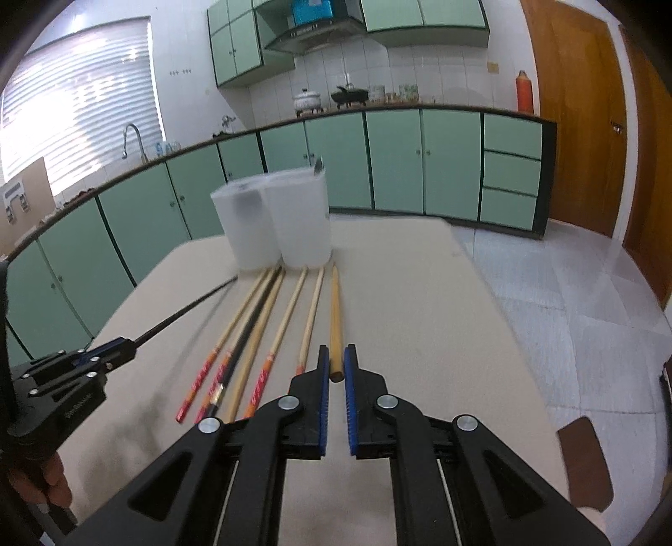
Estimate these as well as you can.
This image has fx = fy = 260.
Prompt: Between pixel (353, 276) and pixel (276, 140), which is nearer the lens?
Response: pixel (353, 276)

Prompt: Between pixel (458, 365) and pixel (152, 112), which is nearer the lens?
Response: pixel (458, 365)

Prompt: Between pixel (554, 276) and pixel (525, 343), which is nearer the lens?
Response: pixel (525, 343)

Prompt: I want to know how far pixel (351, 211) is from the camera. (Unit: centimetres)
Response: approx. 186.0 centimeters

